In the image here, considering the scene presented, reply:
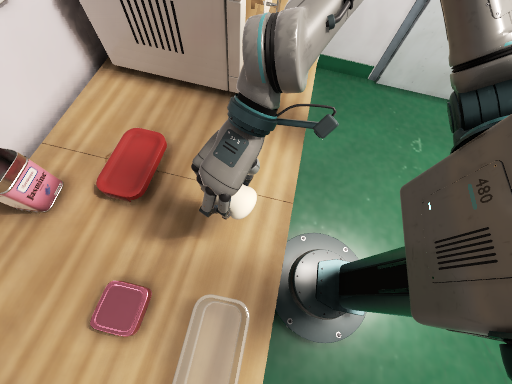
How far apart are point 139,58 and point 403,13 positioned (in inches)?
71.14

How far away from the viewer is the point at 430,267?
1.178 ft

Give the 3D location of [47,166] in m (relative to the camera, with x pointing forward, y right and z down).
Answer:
(0.500, -0.455, -0.056)

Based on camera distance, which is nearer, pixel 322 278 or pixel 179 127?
pixel 179 127

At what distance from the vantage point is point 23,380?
1.155 ft

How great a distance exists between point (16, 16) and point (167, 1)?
28.9 centimetres

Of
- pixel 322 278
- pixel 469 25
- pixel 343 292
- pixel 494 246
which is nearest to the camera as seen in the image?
pixel 494 246

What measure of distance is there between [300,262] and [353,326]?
408 mm

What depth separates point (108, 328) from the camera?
0.37 m

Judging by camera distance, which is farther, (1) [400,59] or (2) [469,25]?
(1) [400,59]

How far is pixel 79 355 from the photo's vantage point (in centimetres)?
37.0

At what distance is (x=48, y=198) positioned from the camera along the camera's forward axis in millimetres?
453

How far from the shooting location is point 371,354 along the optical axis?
1.14m

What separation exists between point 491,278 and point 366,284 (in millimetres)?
671

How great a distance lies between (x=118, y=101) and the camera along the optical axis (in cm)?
59.0

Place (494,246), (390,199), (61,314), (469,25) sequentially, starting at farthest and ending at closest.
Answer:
(390,199) → (61,314) → (469,25) → (494,246)

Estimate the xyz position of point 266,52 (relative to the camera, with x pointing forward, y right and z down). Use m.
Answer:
(0.225, 0.010, -0.137)

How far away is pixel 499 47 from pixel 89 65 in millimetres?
863

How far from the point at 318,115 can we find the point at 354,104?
34.1cm

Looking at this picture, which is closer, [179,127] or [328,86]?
[179,127]

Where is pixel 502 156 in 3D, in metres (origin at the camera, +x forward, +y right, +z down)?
(0.286, 0.307, -0.044)

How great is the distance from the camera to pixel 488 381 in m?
1.13

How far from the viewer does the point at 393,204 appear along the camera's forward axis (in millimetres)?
1494
